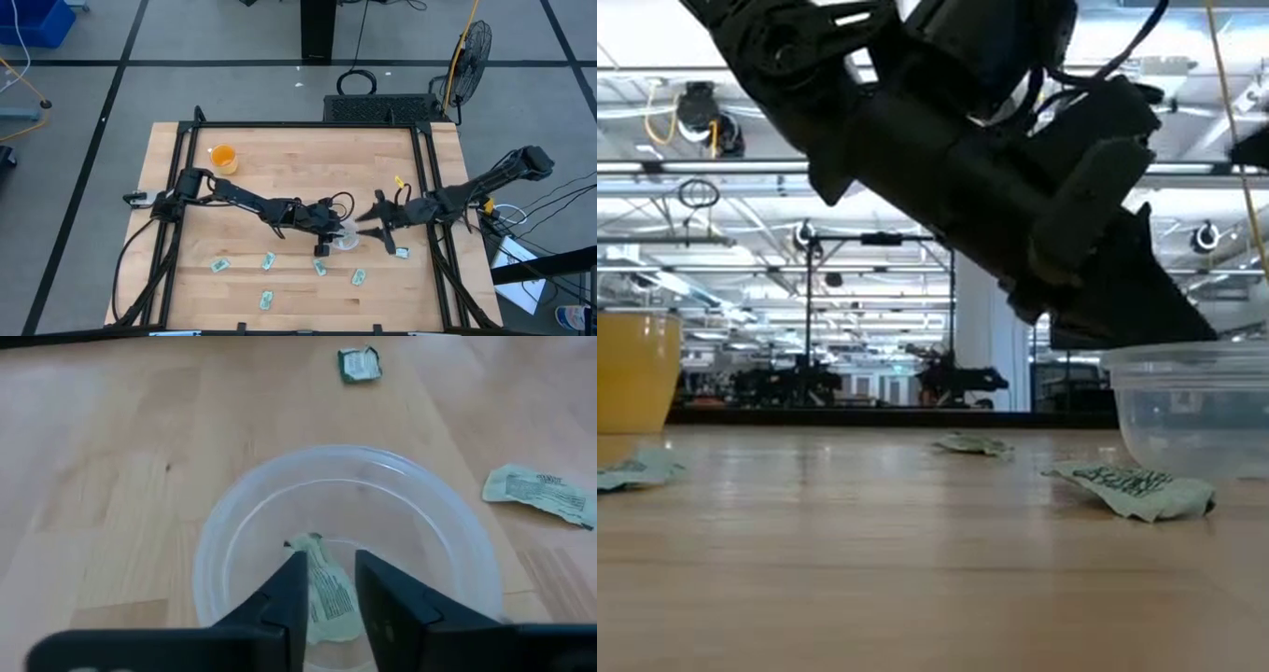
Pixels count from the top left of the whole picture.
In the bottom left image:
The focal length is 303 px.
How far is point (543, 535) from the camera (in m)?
0.170
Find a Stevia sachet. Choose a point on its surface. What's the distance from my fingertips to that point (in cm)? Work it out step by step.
Where the fingertips would meet: pixel (329, 560), depth ≈ 11.0 cm
Stevia sachet: pixel (327, 597), depth ≈ 12.8 cm
Forward = object depth - fingertip depth = 12.8 - 11.0 = 1.8 cm
Right of the fingertips ≈ 0.1 cm
Down from the fingertips ≈ 1.9 cm
Total distance = √(forward² + right² + down²) = √(1.8² + 0.1² + 1.9²) = 2.6 cm
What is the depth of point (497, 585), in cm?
9.6
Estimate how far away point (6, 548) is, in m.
0.176
